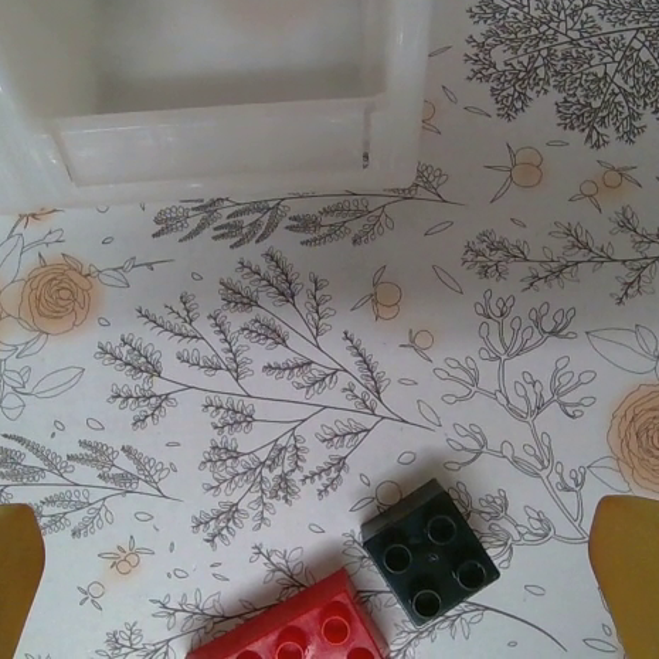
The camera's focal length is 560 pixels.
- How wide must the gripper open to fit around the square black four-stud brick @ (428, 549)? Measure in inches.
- About 1.2 inches.
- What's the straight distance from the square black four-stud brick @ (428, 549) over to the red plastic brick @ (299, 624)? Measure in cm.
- Roughly 4.7 centimetres in a straight line.
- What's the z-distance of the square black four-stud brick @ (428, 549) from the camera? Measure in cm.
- Its depth is about 17.1 centimetres.
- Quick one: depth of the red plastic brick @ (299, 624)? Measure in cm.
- Depth: 17.1 centimetres.
